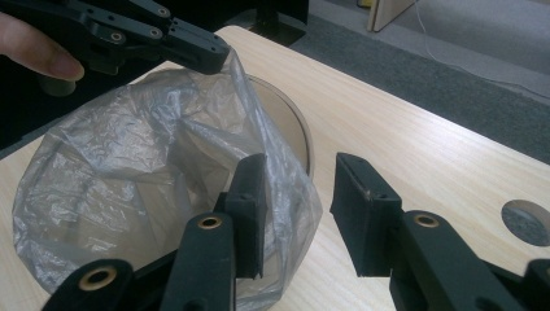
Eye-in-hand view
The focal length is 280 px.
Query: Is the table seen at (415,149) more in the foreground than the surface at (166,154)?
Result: no
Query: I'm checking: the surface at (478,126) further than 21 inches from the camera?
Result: yes
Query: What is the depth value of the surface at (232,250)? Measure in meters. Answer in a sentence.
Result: The z-distance from the camera to the surface at (232,250) is 0.060 meters.
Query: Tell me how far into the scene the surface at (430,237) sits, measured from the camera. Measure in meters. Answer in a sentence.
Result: The surface at (430,237) sits 0.062 meters from the camera.
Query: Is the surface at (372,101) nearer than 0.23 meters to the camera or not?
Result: no
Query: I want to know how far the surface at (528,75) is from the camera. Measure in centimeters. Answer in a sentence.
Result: The camera sees the surface at (528,75) at a depth of 132.3 centimeters.
